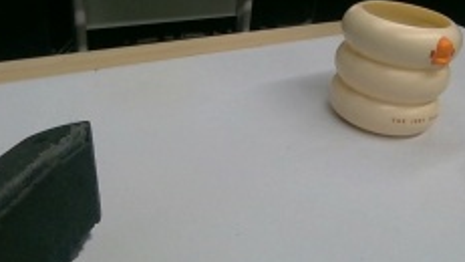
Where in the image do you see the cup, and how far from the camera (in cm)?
395,67, 35 centimeters
